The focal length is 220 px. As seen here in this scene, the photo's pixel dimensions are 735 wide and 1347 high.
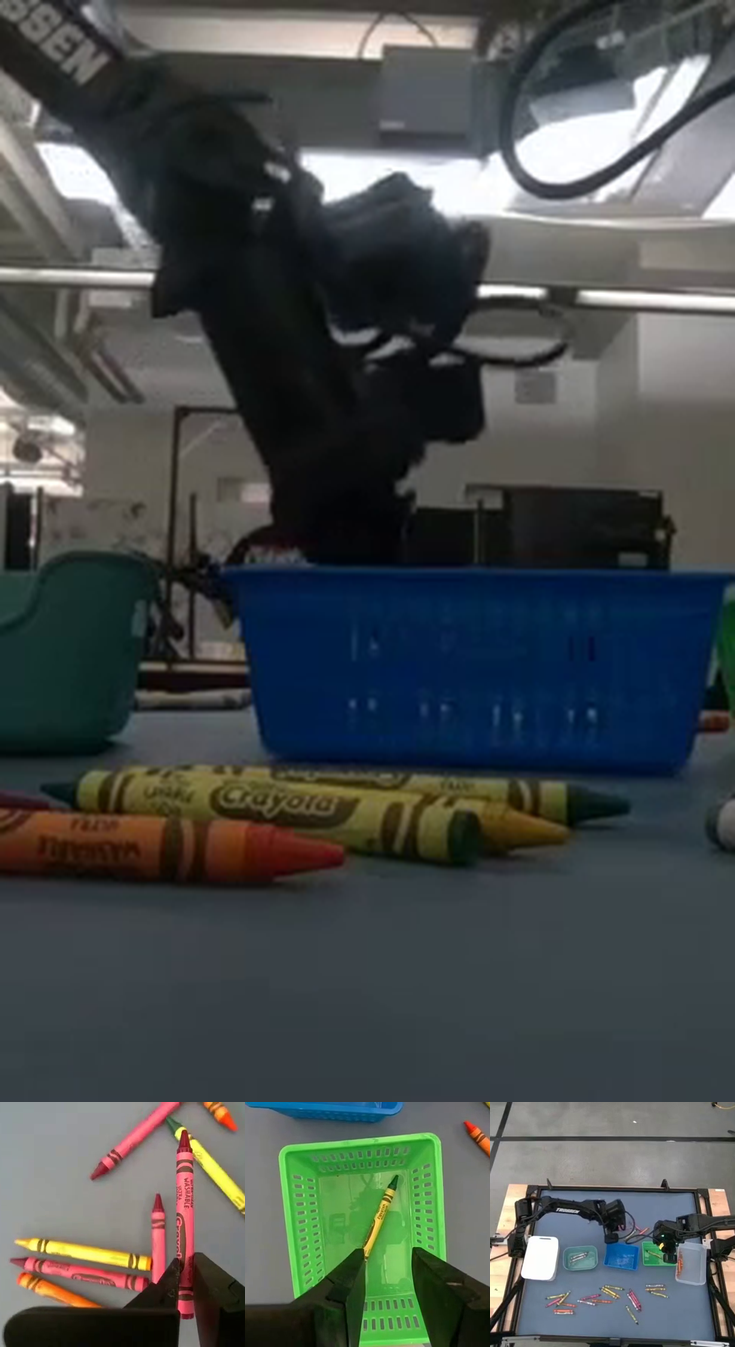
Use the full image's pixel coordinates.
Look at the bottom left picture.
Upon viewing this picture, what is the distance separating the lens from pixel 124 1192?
15.0 cm

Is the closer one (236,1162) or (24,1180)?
(236,1162)

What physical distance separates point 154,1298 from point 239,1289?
0.093 ft

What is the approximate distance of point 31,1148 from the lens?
0.555ft

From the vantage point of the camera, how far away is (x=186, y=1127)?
0.484 feet

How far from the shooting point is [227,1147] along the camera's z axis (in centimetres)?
14.0

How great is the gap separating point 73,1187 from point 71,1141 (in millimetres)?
34

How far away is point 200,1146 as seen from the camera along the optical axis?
5.39 inches

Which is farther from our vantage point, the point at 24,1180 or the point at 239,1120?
the point at 24,1180

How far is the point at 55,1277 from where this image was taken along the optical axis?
151 mm

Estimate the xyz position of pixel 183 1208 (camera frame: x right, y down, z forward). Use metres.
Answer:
(0.029, -0.008, 0.101)

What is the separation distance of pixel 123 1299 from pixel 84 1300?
0.078ft

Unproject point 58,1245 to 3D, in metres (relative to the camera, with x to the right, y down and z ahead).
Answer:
(-0.040, 0.013, 0.148)

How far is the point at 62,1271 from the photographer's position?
0.474 ft

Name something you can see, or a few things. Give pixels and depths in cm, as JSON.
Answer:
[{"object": "dark pink paper-wrapped crayon", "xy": [184, 1218], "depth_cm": 10.0}]

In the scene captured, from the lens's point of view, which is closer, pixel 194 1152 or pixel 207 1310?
pixel 207 1310

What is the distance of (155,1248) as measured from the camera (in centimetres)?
13.4

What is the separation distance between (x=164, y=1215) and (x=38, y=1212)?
87 millimetres
